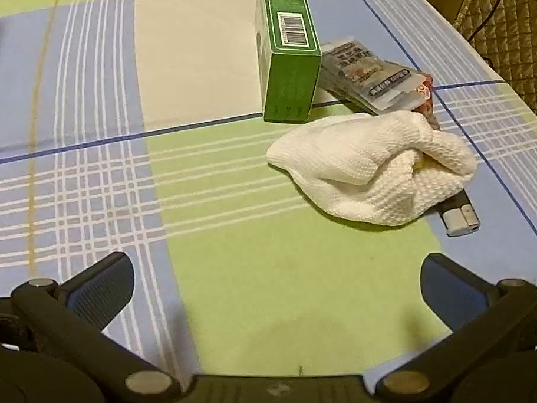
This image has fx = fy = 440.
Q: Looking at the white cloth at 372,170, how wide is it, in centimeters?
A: I'd estimate 6.1 cm.
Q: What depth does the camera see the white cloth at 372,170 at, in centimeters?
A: About 22.3 cm from the camera.
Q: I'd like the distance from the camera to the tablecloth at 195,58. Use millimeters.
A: The depth is 324 mm.
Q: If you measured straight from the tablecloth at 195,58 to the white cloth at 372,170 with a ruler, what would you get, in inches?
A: Close to 6.7 in.
